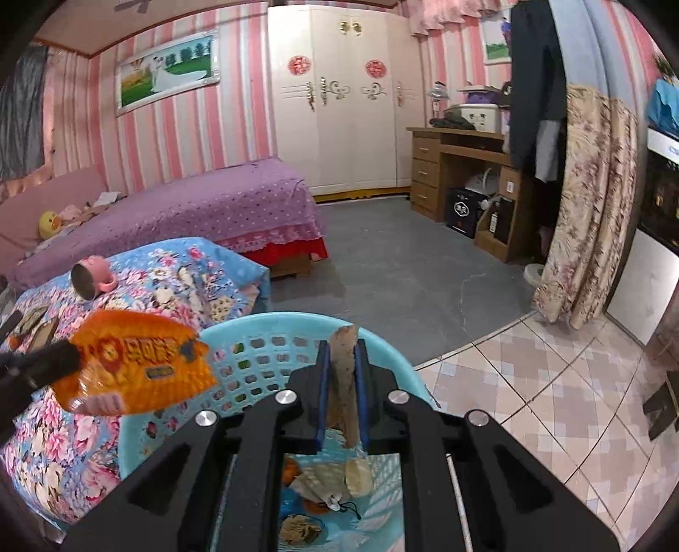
camera-to-brown cardboard scrap distance: 11.1 cm
